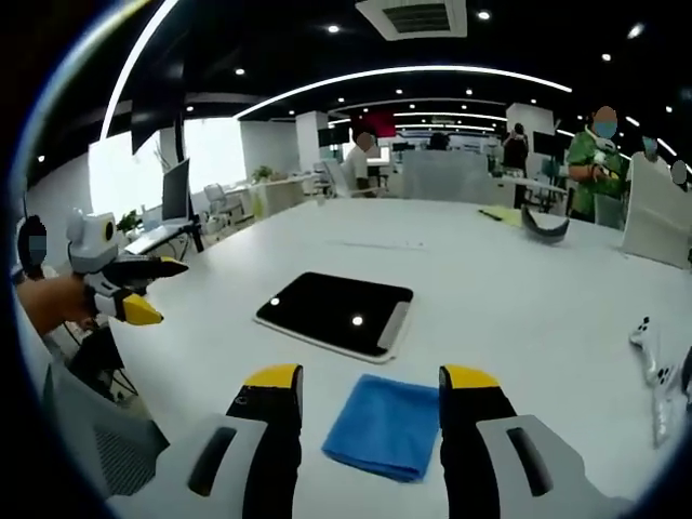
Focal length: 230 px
[request] If I drew a straight line from the spot at pixel (359, 389) to the spot at pixel (255, 248), how long would it be? Answer in m. Number only.
[reply] 0.574
[request] Less than 1 meter from the camera: is that where the spot at pixel (389, 123) is?
[reply] no
[request] Looking at this photo, what's the depth of the spot at pixel (255, 248)? Answer in m. Number only.
[reply] 0.655
[request] Pick the farther one: the spot at pixel (359, 389) or the spot at pixel (399, 346).
[reply] spot at pixel (399, 346)
[request] I'd like the distance from the camera to the spot at pixel (335, 142). Answer in m. Number only.
[reply] 3.495
[request] Find out if the spot at pixel (256, 260) is farther than 0.3 meters from the camera
[reply] yes
[request] Tell me the distance from the camera to the spot at pixel (278, 198). Answer in m. Number only.
[reply] 3.775
[request] Give the 3D distance separating the spot at pixel (335, 142) and the spot at pixel (389, 123). Answer in m. Number only.
[reply] 1.278
